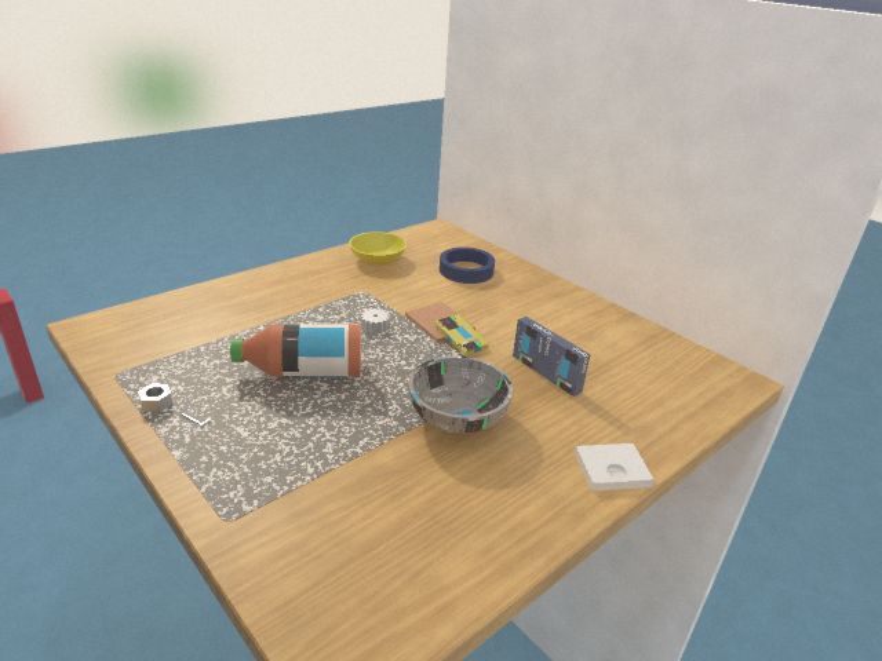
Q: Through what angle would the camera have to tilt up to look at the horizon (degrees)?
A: 31
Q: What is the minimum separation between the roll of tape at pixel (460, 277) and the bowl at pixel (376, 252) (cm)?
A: 6.1
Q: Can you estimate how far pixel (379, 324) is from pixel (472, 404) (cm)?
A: 20.5
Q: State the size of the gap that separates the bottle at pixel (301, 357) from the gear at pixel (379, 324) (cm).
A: 6.3
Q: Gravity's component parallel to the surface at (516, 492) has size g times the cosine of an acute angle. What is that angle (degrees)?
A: 90
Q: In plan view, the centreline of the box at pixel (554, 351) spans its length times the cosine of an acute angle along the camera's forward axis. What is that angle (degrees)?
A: 41
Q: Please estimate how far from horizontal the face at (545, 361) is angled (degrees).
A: 90
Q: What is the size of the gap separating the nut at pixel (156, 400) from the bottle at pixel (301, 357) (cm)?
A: 7.8
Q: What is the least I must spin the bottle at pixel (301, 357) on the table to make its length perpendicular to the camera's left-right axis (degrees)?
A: 83
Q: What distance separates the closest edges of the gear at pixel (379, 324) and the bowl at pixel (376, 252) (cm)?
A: 16.2
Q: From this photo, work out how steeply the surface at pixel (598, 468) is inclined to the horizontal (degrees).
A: 1
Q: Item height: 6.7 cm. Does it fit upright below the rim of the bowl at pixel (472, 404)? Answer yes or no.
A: No.
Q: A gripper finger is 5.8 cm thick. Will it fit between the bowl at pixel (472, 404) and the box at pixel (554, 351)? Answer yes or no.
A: Yes.
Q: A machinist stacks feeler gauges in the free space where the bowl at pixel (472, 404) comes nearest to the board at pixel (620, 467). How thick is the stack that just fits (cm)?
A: 8.7
